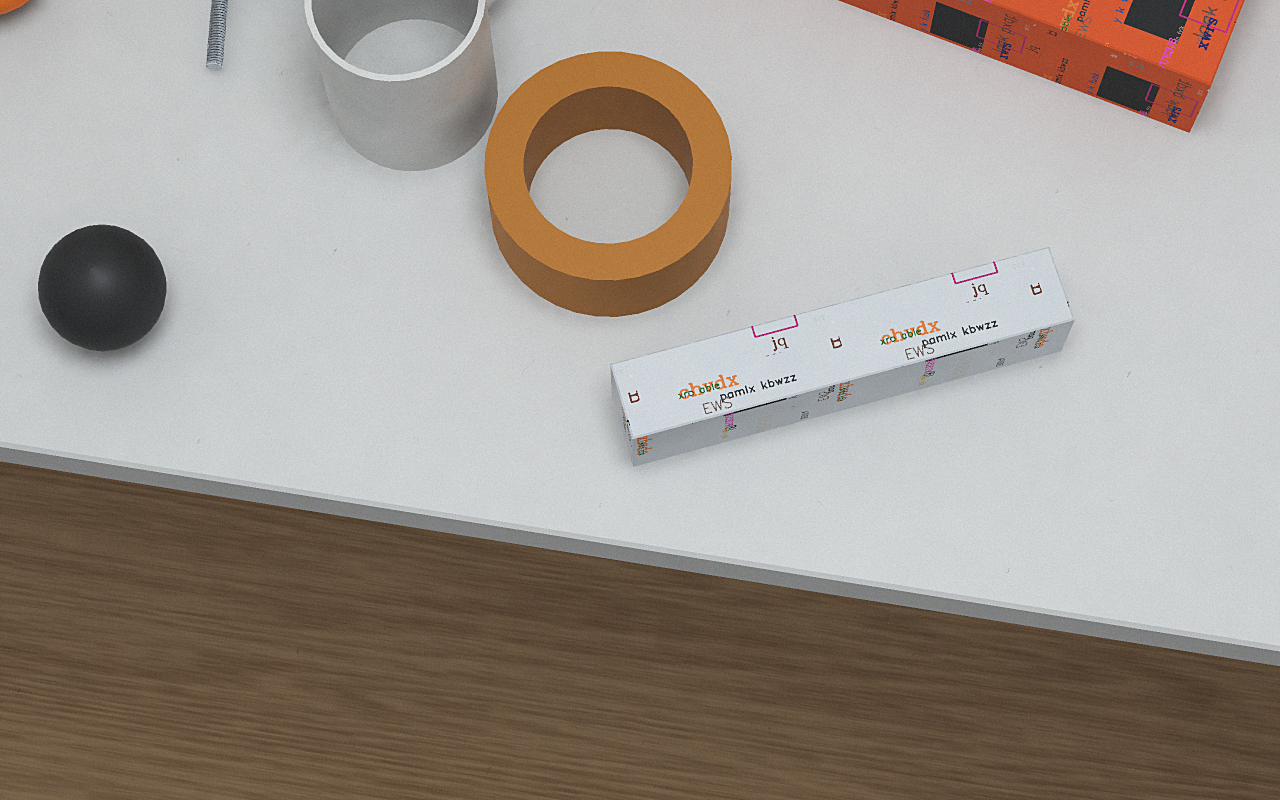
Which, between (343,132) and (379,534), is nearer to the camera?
(343,132)

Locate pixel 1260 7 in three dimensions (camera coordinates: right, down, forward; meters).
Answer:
(0.294, -0.186, 1.314)

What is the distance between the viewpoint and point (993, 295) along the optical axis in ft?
4.01

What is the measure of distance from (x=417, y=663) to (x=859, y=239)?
0.76 meters

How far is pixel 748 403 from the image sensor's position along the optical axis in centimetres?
120.9

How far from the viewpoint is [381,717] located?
1935 mm

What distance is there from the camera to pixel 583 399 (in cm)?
125.6

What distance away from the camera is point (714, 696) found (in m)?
1.94

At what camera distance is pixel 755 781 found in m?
1.92

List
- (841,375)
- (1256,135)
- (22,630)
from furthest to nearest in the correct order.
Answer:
(22,630) > (1256,135) > (841,375)

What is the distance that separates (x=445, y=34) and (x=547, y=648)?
28.75 inches

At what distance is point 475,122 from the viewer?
50.15 inches

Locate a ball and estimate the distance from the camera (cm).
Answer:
(102,287), 121.5 cm

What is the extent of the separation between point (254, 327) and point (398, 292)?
0.222 ft

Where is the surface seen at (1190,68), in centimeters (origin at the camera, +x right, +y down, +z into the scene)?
(24.7, -14.9, 124.5)

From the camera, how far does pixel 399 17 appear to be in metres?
1.31

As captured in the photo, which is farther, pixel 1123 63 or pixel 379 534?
pixel 379 534

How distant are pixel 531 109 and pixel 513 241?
6.3cm
